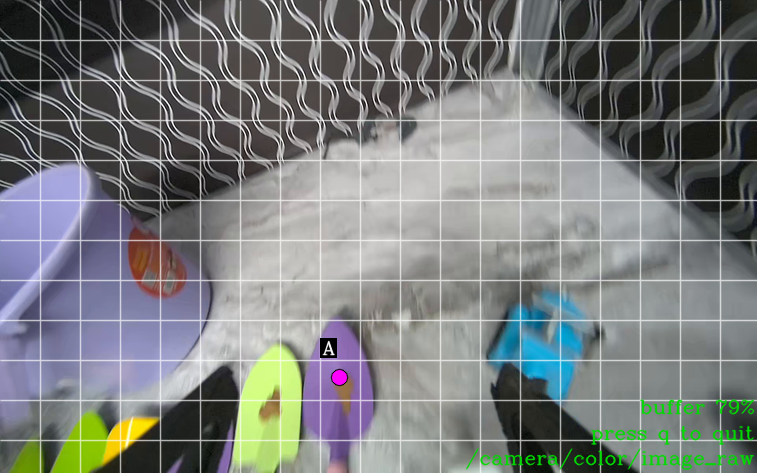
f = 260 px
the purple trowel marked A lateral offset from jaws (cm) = left 2.8
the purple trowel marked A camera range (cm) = 26.0
